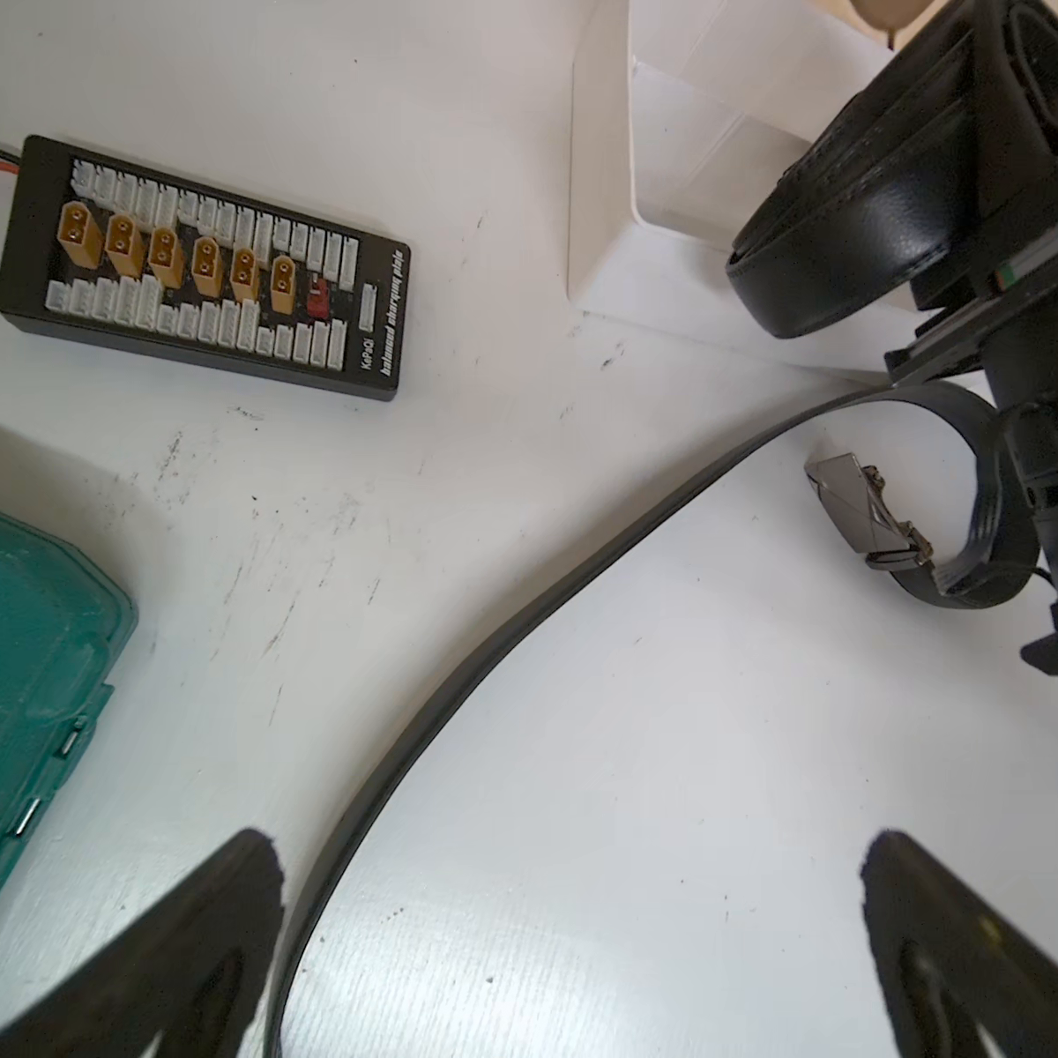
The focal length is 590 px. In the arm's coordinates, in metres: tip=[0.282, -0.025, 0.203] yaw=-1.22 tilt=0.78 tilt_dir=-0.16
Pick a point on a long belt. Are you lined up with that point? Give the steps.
Long belt: at (431, 711)
Spot straight below the gripper: (385, 724)
Offset right in the picture ≈ 0.017 m
Offset up in the picture ≈ 0.006 m
Picture right, in the arm's axes = (cos(yaw), sin(yaw)) = (cos(-1.22), sin(-1.22)) = (0.344, -0.939)
Picture up, in the arm's axes = (-sin(yaw), cos(yaw)) = (0.939, 0.344)
Move = offset right × picture right + offset up × picture up = 0.017 × (0.344, -0.939) + 0.006 × (0.939, 0.344) = (0.011, -0.014) m
Target = tip + move = (0.282, -0.025) + (0.011, -0.014) = (0.293, -0.039) m
Distance to move = √(0.011² + (-0.014)²) = 0.018 m
Lined up (within 0.02 m)? 0.018 < 0.02, so yes
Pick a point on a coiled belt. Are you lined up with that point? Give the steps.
Coiled belt: at (852, 234)
Spot straight below the gripper: (385, 724)
Offset right in the picture ≈ 0.124 m
Offset up in the picture ≈ 0.164 m
Picture right, in the arm's axes = (cos(yaw), sin(yaw)) = (cos(-1.22), sin(-1.22)) = (0.344, -0.939)
Picture up, in the arm's axes = (-sin(yaw), cos(yaw)) = (0.939, 0.344)
Move = offset right × picture right + offset up × picture up = 0.124 × (0.344, -0.939) + 0.164 × (0.939, 0.344) = (0.197, -0.060) m
Target = tip + move = (0.282, -0.025) + (0.197, -0.060) = (0.479, -0.085) m
Distance to move = √(0.197² + (-0.060)²) = 0.206 m
Lined up (within 0.02 m)? 0.206 ≥ 0.02, so no
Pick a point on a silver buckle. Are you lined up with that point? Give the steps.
Silver buckle: at (865, 512)
Spot straight below the gripper: (385, 724)
Offset right in the picture ≈ 0.272 m
Offset up in the picture ≈ 0.108 m
Picture right, in the arm's axes = (cos(yaw), sin(yaw)) = (cos(-1.22), sin(-1.22)) = (0.344, -0.939)
Picture up, in the arm's axes = (-sin(yaw), cos(yaw)) = (0.939, 0.344)
Move = offset right × picture right + offset up × picture up = 0.272 × (0.344, -0.939) + 0.108 × (0.939, 0.344) = (0.195, -0.218) m
Target = tip + move = (0.282, -0.025) + (0.195, -0.218) = (0.477, -0.243) m
Distance to move = √(0.195² + (-0.218)²) = 0.292 m
Lined up (within 0.02 m)? 0.292 ≥ 0.02, so no
